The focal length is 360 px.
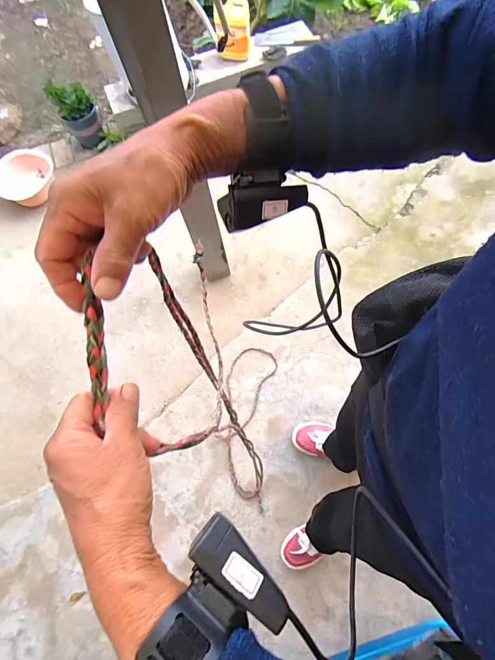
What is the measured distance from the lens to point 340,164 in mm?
288

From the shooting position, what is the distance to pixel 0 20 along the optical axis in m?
1.806

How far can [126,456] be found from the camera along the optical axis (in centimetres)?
24.1

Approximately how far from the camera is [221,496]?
1102 mm

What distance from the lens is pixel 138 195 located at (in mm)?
218

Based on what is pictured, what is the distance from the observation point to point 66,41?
69.93 inches

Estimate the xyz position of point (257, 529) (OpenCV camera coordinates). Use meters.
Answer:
(0.030, 0.598, 1.070)

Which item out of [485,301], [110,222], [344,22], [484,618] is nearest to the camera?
[484,618]

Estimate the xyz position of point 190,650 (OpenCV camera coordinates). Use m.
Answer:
(-0.029, 0.163, 0.182)

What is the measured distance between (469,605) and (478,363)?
0.114 m

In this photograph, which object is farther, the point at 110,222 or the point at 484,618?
the point at 110,222

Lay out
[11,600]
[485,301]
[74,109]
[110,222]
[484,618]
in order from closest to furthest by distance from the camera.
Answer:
[484,618]
[485,301]
[110,222]
[11,600]
[74,109]

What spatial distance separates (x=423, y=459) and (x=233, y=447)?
98.1 cm

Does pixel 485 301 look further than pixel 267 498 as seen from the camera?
No

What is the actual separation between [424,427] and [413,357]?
61 mm

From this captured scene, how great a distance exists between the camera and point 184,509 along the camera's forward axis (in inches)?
43.68

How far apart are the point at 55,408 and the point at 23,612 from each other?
23.50 inches

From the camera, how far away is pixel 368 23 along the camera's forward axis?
1763mm

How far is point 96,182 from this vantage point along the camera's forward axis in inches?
8.48

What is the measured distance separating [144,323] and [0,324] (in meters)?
0.565

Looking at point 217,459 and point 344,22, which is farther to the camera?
point 344,22

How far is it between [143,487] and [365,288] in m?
1.171

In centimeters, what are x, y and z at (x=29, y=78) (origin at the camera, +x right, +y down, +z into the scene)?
(-104.9, -120.8, 171.6)
